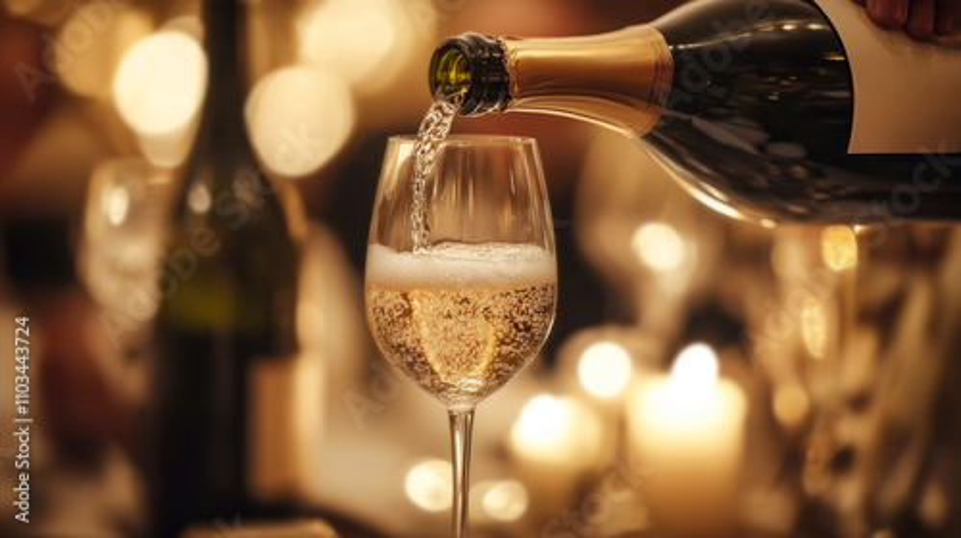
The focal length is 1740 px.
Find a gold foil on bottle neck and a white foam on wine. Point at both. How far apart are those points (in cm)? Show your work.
Gold foil on bottle neck: at (594, 77), depth ≈ 72.4 cm
White foam on wine: at (462, 266), depth ≈ 70.9 cm
Offset in the image plane ≈ 9.6 cm
Depth offset = 72.4 - 70.9 = 1.5 cm
Straight-line distance = √(offset in the image plane² + depth offset²) = √(9.6² + 1.5²) = 9.7 cm
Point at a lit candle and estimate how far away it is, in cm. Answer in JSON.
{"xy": [554, 448], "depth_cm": 89.0}
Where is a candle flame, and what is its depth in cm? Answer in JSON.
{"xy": [694, 373], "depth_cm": 90.0}
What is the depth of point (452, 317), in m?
0.708
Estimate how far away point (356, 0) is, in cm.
84.8
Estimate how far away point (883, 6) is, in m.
0.719
